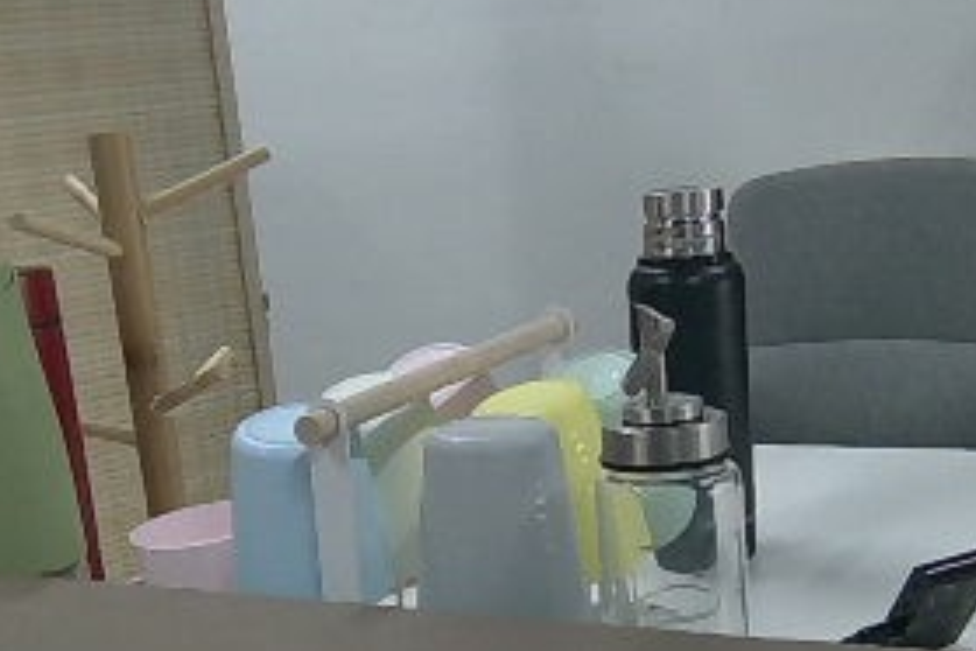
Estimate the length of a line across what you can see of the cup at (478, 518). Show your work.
Actual span ≈ 6.4 cm
Edge pixels: (421, 518), (575, 518)
Apparent span = 575 - 421 = 154 px
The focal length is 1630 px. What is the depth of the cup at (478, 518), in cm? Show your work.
Distance from the camera = focal length * actual span / apparent span = 1630 * 6.4 / 154 = 67.7 cm
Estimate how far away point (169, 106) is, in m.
1.880
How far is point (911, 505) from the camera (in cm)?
108.5
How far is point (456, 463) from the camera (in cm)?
67.0
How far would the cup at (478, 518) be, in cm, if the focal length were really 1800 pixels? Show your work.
Distance from the camera = focal length * actual span / apparent span = 1800 * 6.4 / 154 = 74.8 cm
